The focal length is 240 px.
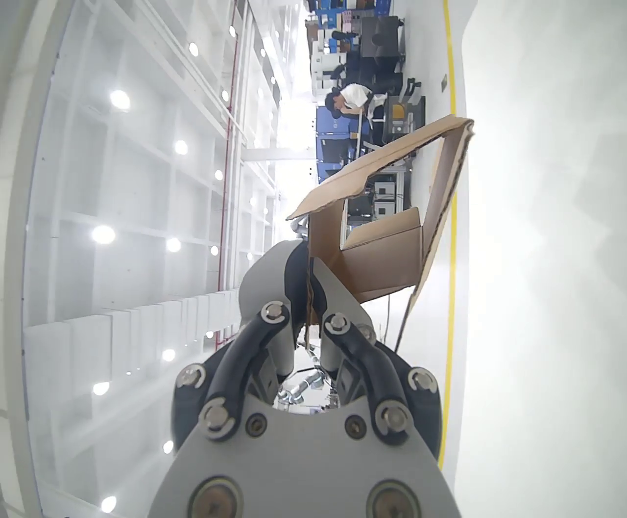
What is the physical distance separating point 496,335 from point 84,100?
6345mm

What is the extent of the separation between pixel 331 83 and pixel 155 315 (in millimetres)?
5624

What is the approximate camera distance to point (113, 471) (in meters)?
4.192

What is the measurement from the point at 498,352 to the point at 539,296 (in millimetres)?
127

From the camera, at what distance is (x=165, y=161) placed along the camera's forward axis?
17.483 ft

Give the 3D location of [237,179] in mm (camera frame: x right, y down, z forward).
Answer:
(-2019, -2419, 6845)

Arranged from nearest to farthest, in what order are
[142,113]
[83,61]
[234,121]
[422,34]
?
1. [422,34]
2. [83,61]
3. [142,113]
4. [234,121]

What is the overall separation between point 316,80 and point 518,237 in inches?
187.81

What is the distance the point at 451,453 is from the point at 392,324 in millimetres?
2107

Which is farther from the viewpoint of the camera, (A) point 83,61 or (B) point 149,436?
(B) point 149,436

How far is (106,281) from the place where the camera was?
4.550m

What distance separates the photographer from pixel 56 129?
11.757 feet

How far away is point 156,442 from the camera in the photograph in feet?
16.740

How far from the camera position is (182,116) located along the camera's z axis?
563.7 cm

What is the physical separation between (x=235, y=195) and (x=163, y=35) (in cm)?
395.3

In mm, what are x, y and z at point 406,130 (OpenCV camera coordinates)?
(1143, -1488, 2601)

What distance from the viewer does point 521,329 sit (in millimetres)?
317

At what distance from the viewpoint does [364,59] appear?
343.3 cm

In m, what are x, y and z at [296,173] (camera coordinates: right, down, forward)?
(-0.344, -3.103, 8.183)

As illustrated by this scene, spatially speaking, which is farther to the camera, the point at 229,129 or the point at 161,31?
the point at 229,129

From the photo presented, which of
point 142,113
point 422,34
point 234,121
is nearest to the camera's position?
point 422,34

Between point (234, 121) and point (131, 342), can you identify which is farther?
point (234, 121)

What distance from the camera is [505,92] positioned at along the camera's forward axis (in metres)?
0.347
